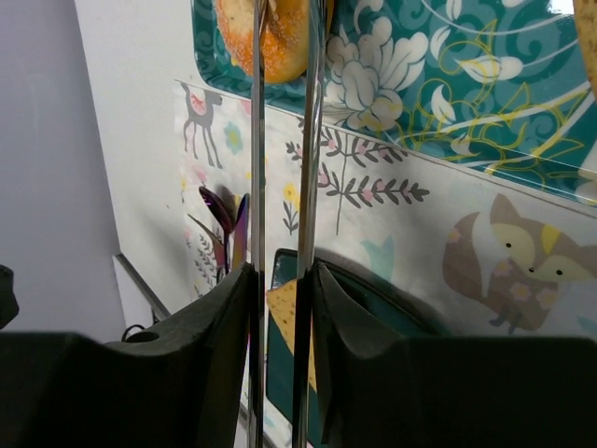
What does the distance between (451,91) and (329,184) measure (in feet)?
0.313

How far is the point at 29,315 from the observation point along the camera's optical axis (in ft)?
2.332

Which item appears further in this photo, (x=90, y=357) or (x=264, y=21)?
(x=264, y=21)

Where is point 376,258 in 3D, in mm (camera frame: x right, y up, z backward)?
(48, -18, -225)

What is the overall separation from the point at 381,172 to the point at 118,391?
0.184 meters

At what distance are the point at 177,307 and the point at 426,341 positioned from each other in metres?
0.564

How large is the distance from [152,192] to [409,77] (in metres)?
0.406

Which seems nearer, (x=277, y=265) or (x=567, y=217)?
(x=567, y=217)

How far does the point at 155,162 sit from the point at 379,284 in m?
0.341

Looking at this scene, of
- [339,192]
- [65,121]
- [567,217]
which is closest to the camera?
[567,217]

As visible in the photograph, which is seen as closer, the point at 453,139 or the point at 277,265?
the point at 453,139

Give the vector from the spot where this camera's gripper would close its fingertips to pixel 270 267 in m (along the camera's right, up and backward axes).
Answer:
(-0.018, -0.016, -0.170)

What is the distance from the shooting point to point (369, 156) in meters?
0.207

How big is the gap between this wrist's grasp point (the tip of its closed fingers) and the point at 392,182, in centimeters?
8.8

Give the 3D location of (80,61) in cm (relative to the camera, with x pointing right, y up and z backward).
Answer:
(-34.7, 26.7, -57.4)

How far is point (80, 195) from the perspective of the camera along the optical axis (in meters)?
0.670

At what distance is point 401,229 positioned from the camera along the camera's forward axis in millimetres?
204

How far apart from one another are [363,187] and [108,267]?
2.362 ft

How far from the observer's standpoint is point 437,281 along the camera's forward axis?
196mm

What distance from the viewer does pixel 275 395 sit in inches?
13.03

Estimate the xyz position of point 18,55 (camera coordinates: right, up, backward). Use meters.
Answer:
(-0.407, 0.252, -0.525)

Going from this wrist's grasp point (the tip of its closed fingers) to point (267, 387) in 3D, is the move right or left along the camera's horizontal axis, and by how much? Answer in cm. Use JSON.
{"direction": "left", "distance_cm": 2.3}

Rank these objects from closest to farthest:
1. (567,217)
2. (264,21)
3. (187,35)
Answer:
(567,217) < (264,21) < (187,35)

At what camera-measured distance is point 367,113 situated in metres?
0.195

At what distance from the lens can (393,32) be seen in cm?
17.2

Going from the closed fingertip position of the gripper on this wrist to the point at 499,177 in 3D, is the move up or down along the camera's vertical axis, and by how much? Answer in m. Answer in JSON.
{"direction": "up", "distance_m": 0.037}

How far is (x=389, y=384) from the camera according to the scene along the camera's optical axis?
35 millimetres
